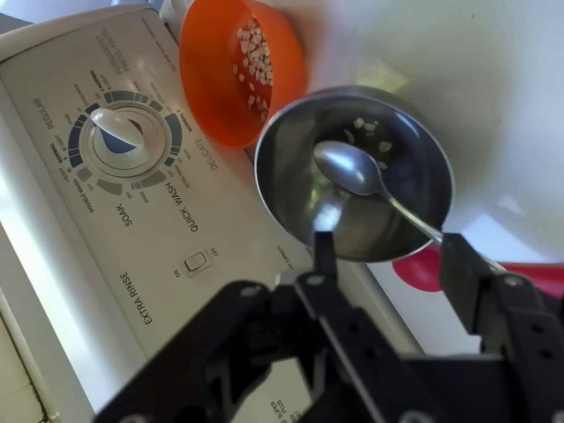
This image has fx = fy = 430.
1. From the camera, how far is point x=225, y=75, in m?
0.371 metres.
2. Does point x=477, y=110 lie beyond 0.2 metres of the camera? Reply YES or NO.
YES.
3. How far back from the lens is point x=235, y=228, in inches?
14.0 inches.
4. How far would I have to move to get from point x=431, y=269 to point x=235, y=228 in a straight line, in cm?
15.8 centimetres.
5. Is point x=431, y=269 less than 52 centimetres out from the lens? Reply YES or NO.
YES.
